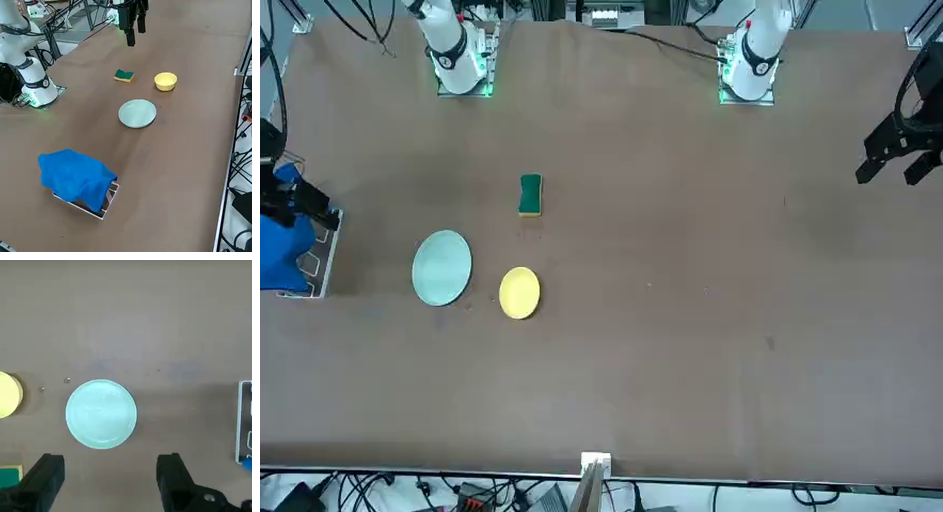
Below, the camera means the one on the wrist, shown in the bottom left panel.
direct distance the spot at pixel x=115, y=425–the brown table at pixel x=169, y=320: 306 millimetres.
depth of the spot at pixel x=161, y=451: 589 millimetres.
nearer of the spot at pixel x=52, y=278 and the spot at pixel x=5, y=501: The spot at pixel x=5, y=501.
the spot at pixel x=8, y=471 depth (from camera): 569 millimetres.
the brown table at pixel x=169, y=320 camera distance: 557 millimetres.
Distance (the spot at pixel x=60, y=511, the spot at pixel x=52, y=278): 630 millimetres.
